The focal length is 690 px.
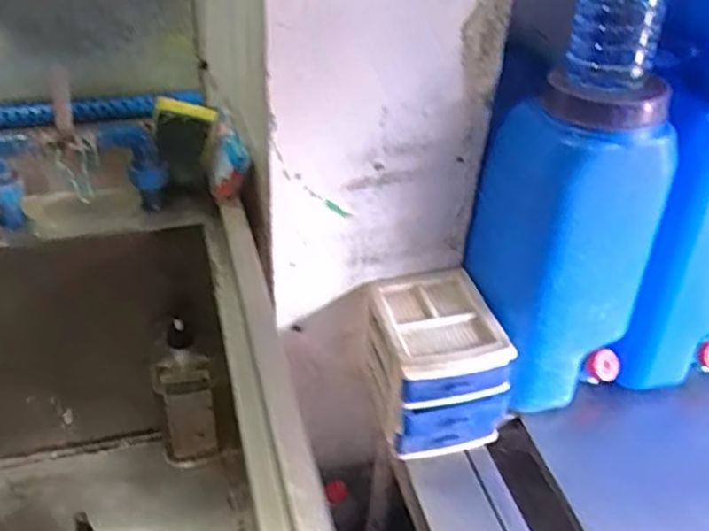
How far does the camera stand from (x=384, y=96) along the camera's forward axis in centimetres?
73.1

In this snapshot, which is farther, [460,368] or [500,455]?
[500,455]

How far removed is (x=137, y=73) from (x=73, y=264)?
281mm

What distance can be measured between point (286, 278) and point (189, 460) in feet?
1.25

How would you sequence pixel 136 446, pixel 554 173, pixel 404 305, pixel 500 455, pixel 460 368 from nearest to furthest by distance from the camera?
1. pixel 554 173
2. pixel 460 368
3. pixel 404 305
4. pixel 500 455
5. pixel 136 446

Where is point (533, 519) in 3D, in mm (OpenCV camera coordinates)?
(234, 332, 900)

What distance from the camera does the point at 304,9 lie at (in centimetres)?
64.0

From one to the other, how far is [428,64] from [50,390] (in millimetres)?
733

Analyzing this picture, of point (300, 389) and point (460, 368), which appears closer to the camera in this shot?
point (460, 368)

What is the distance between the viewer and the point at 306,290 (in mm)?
866

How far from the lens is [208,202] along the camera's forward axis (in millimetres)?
889

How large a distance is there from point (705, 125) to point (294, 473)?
0.58 metres

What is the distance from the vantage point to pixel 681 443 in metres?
0.93

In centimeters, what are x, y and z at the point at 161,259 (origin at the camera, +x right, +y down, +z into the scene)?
(-25.3, -0.8, 90.4)

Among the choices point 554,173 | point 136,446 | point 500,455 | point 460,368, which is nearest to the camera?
point 554,173

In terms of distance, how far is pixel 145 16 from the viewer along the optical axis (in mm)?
939

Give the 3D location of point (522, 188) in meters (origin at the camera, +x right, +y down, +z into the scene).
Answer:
(0.184, -0.085, 0.752)

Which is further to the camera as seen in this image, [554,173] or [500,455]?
[500,455]

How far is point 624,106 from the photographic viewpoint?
0.69 m

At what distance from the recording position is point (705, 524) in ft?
2.73

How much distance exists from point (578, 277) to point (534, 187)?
12.9 cm

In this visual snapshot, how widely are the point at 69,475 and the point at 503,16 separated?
2.864 feet

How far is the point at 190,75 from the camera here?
1.01 meters
